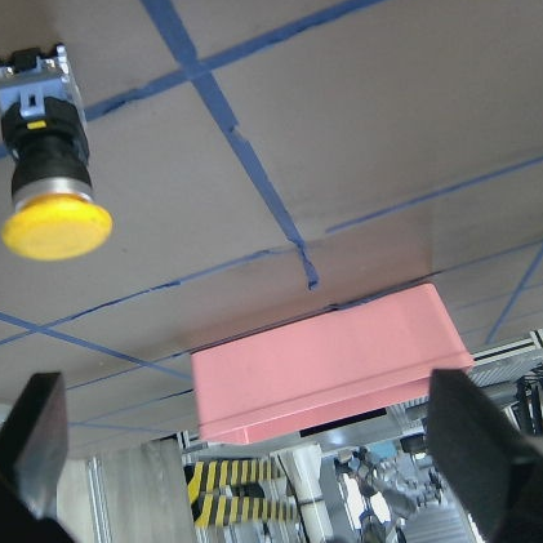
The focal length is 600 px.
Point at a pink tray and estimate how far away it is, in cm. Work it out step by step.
Position in the image: (312, 372)
Edge pixels: (197, 406), (456, 330)
Span in pixels = sqrt((456 - 197)^2 + (406 - 330)^2) = 270 px
Physical span: about 30.2 cm
Depth = focal length * physical span / span in pixels = 600 * 30.2 / 270 = 67.1 cm
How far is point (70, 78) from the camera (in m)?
0.241
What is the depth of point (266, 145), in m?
0.333
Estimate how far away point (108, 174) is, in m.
0.325
